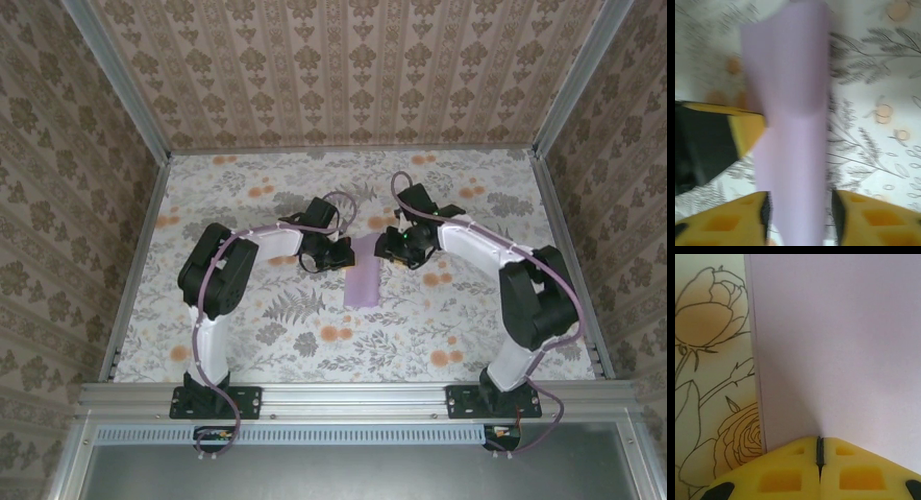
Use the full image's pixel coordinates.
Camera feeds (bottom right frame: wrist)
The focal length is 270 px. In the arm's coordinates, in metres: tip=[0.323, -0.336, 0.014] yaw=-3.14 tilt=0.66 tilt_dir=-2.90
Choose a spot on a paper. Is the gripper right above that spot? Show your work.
Paper: pixel (888, 322)
Going straight down, the gripper lands at: (817, 449)
Gap right in the picture ~ 0.031 m
Gap up in the picture ~ 0.040 m
Picture right, in the arm's axes = (cos(yaw), sin(yaw)) = (cos(-3.14), sin(-3.14)) = (-1.000, -0.002)
Picture up, in the arm's axes = (-sin(yaw), cos(yaw)) = (0.002, -1.000)
Move = gap right * picture right + gap up * picture up = 0.031 * (-1.000, -0.002) + 0.040 * (0.002, -1.000) = (-0.031, -0.040) m
New position = tip + move = (0.323, -0.336) + (-0.031, -0.040) = (0.292, -0.376) m
Distance to move = sqrt((-0.031)**2 + (-0.040)**2) = 0.051 m
Lined up (within 0.02 m)? 0.051 >= 0.02, so no
